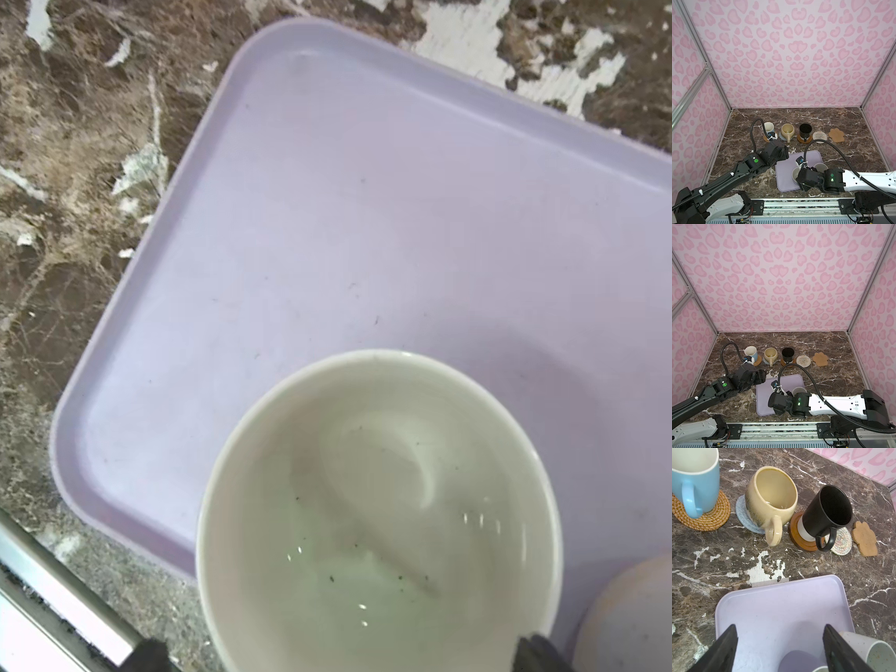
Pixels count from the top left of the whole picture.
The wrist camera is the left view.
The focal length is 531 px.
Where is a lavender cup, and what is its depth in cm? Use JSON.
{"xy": [373, 548], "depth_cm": 19.8}
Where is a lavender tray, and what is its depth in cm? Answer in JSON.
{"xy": [569, 262], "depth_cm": 21.8}
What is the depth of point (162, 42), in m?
0.25
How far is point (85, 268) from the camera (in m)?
0.24
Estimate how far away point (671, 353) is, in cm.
20.9
